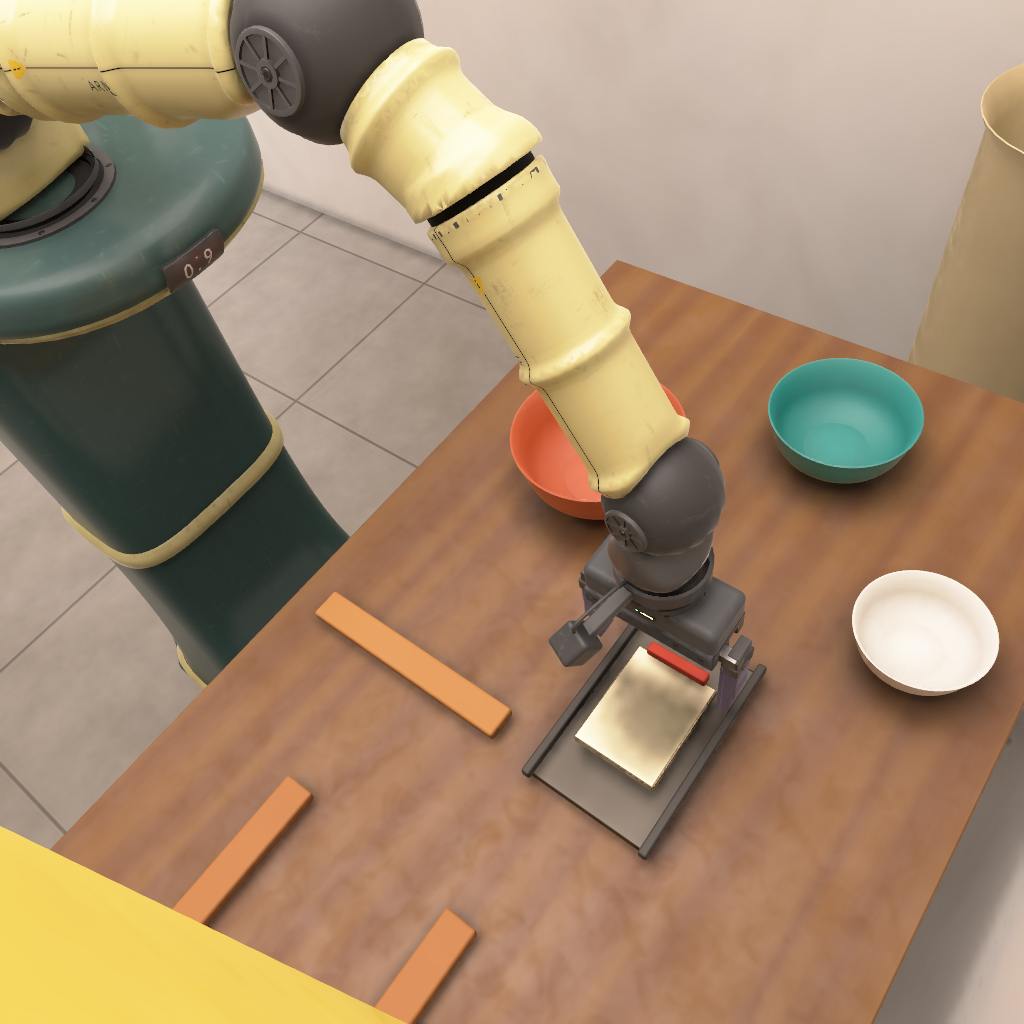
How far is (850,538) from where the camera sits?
32.17 inches

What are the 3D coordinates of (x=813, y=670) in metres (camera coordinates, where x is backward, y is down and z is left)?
(-0.747, 0.135, -0.257)

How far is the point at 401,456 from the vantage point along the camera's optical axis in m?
2.030

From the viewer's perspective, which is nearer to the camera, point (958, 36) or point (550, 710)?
point (550, 710)

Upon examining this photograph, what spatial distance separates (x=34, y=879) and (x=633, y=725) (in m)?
0.643

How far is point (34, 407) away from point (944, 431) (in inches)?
36.29

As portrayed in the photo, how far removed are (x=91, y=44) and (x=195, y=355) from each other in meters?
0.542

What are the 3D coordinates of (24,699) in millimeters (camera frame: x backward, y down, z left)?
(-1788, 383, 997)

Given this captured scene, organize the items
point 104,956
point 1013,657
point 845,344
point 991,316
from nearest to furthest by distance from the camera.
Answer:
point 104,956 → point 1013,657 → point 845,344 → point 991,316

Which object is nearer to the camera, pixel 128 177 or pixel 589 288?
pixel 589 288

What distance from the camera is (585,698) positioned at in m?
0.745

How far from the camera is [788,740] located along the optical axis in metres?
0.715

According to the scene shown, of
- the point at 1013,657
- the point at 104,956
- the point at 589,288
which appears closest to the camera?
the point at 104,956

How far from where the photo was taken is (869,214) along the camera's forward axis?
1.520 metres

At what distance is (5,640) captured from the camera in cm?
188.2

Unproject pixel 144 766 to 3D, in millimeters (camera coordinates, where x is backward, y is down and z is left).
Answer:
(-783, 228, 329)

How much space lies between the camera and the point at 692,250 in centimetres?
183.4

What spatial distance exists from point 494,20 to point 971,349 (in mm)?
1114

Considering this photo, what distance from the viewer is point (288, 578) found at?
1294mm

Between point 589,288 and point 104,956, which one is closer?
point 104,956

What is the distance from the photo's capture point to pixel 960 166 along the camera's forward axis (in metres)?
1.364

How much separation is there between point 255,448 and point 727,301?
0.630 m

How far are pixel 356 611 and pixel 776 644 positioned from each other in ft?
1.267
